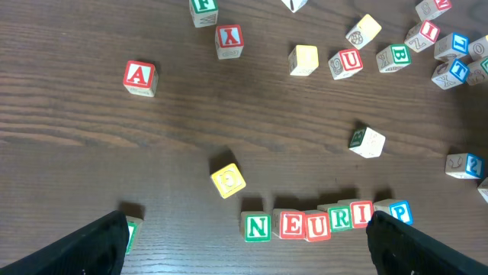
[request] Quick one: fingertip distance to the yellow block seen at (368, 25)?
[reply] About 14.2 inches from the yellow block seen at (368, 25).
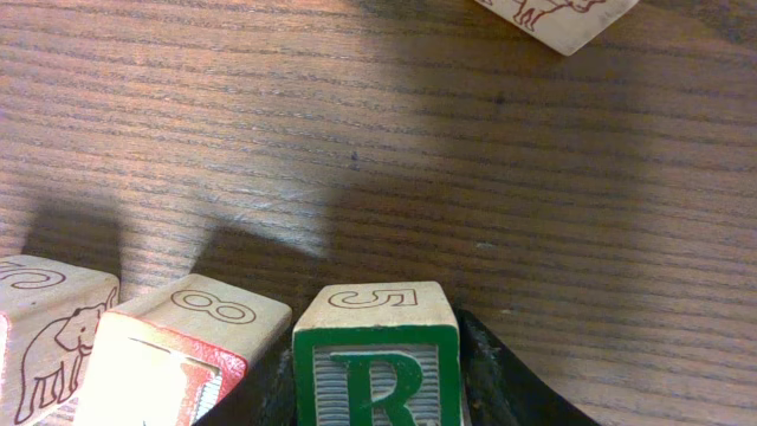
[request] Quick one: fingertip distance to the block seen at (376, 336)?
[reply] About 1.1 inches from the block seen at (376, 336).
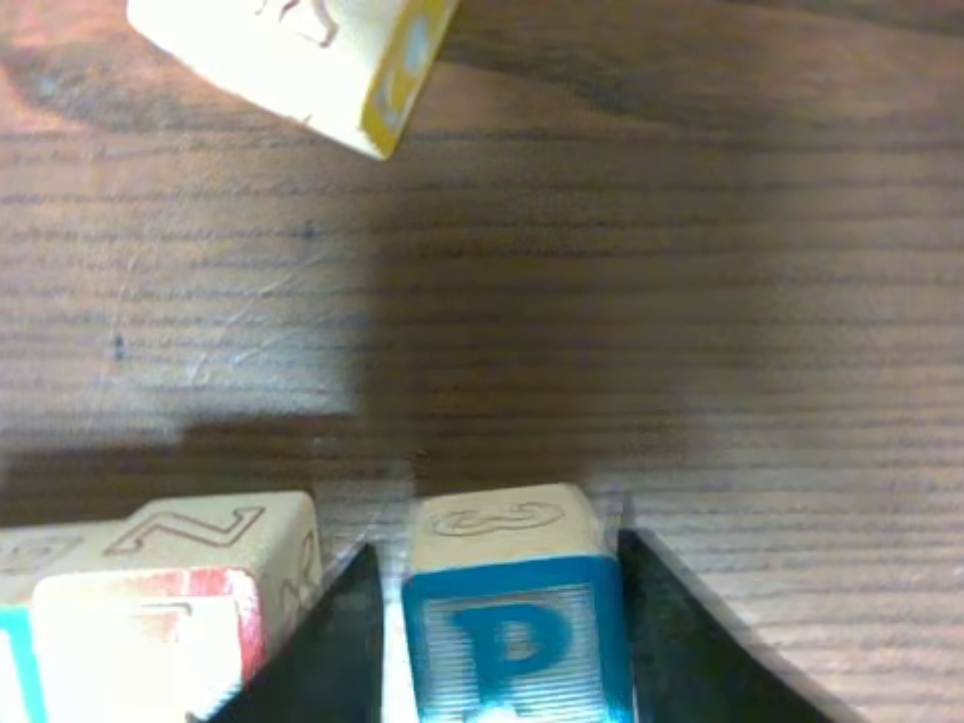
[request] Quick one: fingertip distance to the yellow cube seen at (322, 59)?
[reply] About 3.0 inches from the yellow cube seen at (322, 59).
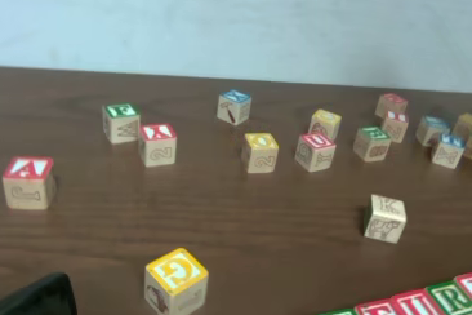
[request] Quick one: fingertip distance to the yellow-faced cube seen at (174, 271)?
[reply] About 7.5 inches from the yellow-faced cube seen at (174, 271).
